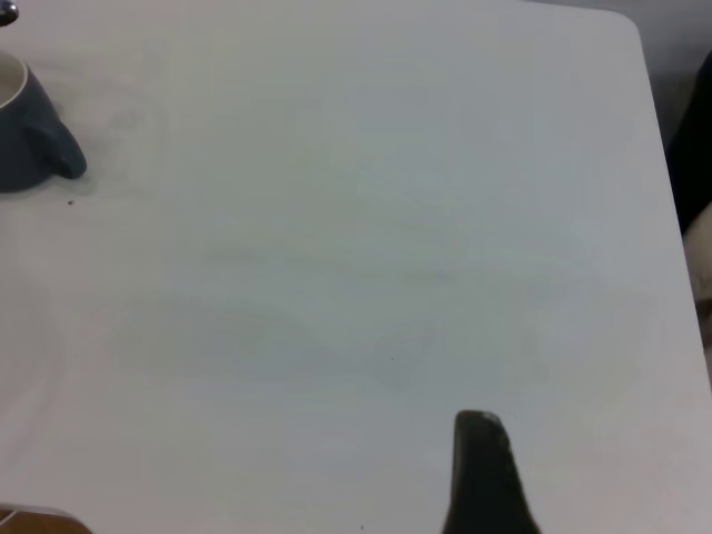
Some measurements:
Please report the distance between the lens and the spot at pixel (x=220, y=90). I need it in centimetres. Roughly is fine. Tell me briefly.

The spot at pixel (x=220, y=90) appears at a camera distance of 64 centimetres.

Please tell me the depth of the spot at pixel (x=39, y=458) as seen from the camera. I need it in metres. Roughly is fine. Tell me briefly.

The distance from the camera to the spot at pixel (x=39, y=458) is 0.45 metres.

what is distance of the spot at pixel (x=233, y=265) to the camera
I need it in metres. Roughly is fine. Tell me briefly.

In camera coordinates, the spot at pixel (x=233, y=265) has a depth of 0.54 metres.

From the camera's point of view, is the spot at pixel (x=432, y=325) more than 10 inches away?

yep

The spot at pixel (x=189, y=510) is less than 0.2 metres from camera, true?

nope

